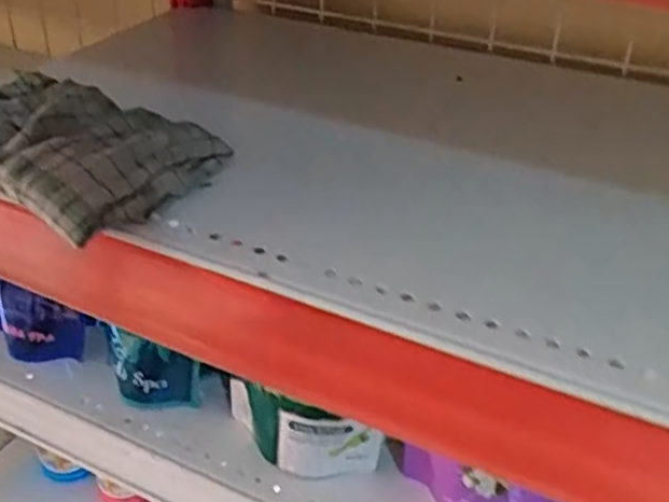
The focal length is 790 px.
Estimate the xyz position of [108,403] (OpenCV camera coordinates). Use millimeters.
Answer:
(-152, 103, 521)

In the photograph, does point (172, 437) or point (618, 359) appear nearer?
point (618, 359)

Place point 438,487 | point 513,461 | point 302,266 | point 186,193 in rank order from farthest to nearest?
point 438,487 → point 186,193 → point 302,266 → point 513,461

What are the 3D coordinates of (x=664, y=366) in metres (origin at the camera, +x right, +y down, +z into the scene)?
(0.131, 0.046, 0.323)

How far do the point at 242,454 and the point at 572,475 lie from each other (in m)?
0.241

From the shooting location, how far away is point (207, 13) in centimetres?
72.7

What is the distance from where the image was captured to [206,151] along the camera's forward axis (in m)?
0.430

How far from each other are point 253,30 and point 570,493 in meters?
0.564

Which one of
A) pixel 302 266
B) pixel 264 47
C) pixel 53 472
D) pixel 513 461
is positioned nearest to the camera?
pixel 513 461

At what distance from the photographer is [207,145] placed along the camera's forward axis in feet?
1.408

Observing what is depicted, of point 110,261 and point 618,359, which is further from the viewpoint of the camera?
point 110,261

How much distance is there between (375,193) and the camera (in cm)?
45.4

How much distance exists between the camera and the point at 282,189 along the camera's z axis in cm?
44.4

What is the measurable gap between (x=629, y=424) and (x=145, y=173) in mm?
248

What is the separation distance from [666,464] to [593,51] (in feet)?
1.287

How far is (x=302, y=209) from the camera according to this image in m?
0.432

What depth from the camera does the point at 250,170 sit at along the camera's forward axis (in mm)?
446

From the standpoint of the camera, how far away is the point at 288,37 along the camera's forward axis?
2.526ft

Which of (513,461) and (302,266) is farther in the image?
(302,266)

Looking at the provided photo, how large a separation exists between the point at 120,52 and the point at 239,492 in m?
0.386

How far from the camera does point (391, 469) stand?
491 mm

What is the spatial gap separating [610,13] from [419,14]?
15.0 centimetres

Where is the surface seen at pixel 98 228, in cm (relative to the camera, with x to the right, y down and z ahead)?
(-11.3, -1.1, 37.1)
